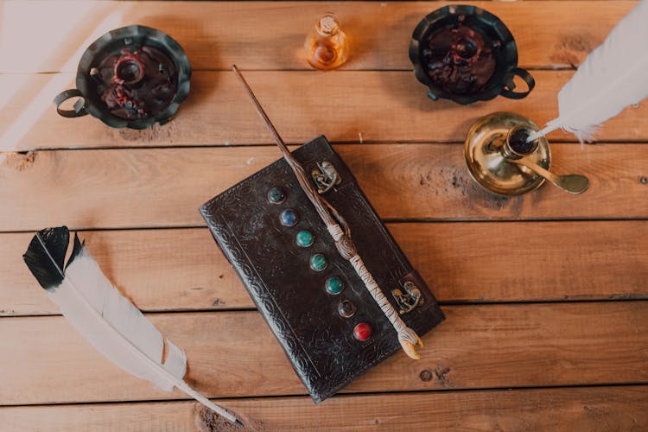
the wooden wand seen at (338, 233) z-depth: 0.743 m
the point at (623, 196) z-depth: 0.830 m
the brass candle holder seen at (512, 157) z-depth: 0.779 m
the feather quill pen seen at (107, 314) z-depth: 0.766 m
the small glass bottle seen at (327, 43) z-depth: 0.810 m
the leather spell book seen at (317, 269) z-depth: 0.756 m
